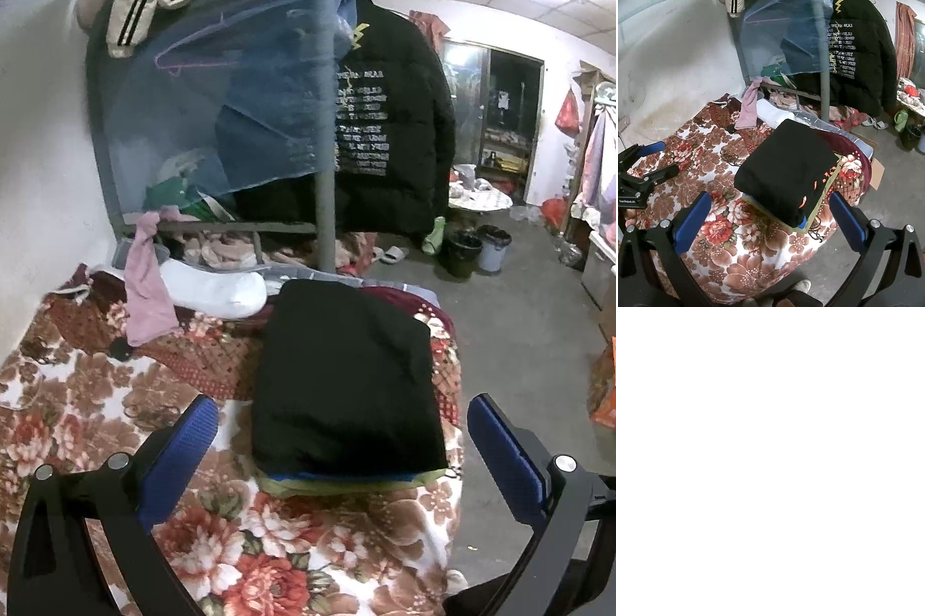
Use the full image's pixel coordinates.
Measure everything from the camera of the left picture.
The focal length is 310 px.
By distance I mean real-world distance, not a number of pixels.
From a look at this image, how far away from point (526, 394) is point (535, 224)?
102.28 inches

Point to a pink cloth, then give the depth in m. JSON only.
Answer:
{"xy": [148, 282], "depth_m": 0.905}

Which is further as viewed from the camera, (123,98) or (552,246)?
(552,246)

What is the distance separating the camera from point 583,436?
2.998 feet

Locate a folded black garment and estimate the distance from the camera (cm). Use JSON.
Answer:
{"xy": [343, 378], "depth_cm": 43.3}

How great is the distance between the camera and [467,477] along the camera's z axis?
3.198 feet

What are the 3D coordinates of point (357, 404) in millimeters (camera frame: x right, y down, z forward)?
(66, 131, 403)

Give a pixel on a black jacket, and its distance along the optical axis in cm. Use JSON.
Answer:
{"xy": [387, 121], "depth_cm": 65.7}

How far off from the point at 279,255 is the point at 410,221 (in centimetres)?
40.7

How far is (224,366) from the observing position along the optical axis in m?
0.732

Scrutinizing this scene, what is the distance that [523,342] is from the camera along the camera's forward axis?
1.450 meters

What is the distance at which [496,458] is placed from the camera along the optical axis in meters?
0.078

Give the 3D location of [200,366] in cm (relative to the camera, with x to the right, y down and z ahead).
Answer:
(-27.6, 14.7, 74.5)

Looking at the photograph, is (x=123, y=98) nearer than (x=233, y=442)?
No

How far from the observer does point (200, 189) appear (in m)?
0.883

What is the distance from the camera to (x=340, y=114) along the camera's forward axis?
0.714 metres

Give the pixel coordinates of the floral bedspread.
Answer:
(83,424)

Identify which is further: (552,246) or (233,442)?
(552,246)

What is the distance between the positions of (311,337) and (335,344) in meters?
0.041

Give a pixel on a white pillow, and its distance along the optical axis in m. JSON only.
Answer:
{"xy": [214, 286], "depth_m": 0.875}

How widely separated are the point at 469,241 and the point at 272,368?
2.031 meters

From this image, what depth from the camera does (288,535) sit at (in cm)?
41.2

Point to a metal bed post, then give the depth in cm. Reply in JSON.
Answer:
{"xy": [325, 181], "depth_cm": 73.6}
